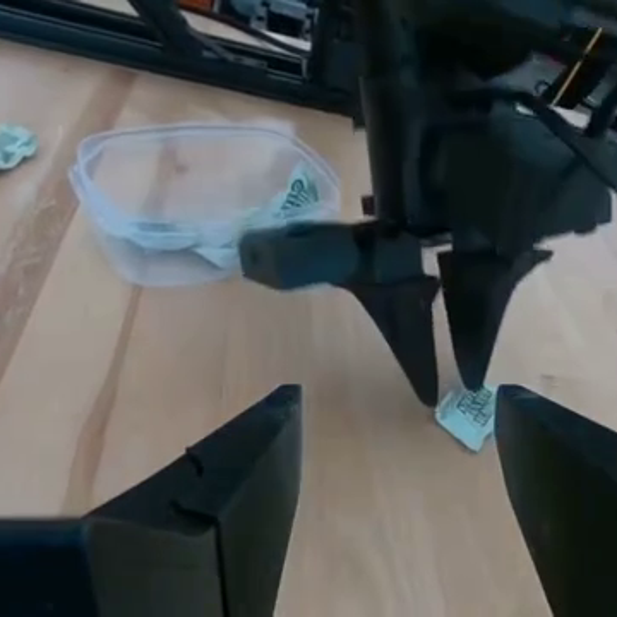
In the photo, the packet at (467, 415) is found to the right of the gripper.
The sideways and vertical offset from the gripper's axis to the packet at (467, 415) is 5.2 cm right and 9.8 cm down.
